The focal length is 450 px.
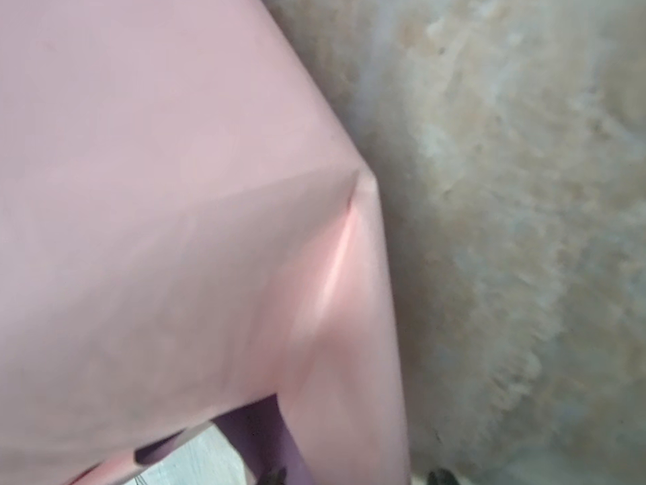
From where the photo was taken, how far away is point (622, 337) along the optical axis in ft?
0.20

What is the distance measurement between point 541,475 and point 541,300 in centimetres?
3.4

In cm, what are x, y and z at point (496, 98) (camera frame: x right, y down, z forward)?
(2.6, -2.1, 6.7)

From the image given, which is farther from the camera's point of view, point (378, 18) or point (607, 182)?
point (378, 18)

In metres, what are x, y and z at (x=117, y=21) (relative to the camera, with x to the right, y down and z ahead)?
(-0.033, -0.033, 0.075)

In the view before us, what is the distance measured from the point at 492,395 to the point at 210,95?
73 mm

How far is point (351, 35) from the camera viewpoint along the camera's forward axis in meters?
0.09

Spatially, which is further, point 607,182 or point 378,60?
point 378,60

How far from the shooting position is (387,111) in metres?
0.09

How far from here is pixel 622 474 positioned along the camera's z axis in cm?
6.9

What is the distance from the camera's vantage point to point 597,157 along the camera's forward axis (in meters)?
0.06

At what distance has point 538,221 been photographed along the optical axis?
6.7 cm

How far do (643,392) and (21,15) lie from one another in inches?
4.12

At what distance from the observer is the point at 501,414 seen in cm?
8.6

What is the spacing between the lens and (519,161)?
0.07 m

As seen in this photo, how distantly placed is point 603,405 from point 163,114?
80 millimetres

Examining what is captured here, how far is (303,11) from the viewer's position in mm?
95

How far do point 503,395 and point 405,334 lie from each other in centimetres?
2.5

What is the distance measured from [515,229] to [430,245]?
1.9cm

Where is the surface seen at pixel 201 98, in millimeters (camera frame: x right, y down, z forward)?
(-19, -22, 75)
